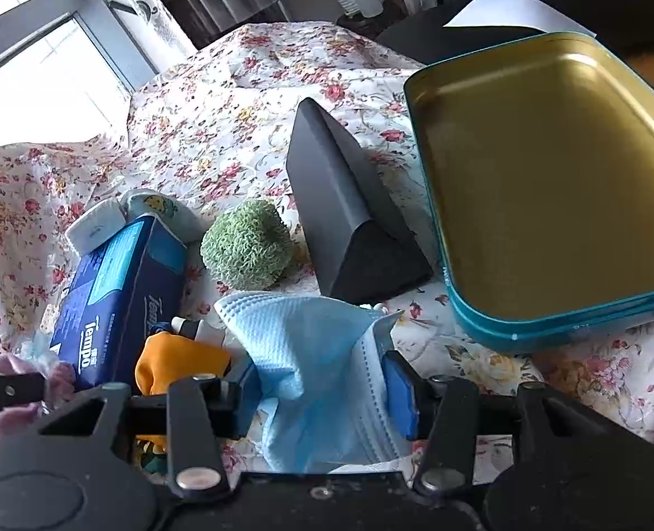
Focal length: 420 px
What is the distance between the camera and the green woolly ball seen at (249, 245), in m? No need to be exact. -> 0.25
Which one is closer to the lens, the dark grey triangular box seen at (341, 220) or the light blue face mask seen at (313, 365), in this image? -> light blue face mask
Between the surface at (579, 203) and the surface at (424, 389), which is nearer the lens? -> surface at (424, 389)
Along the viewing direction, how far away is the surface at (63, 325), in m? No need to be exact. -> 0.26
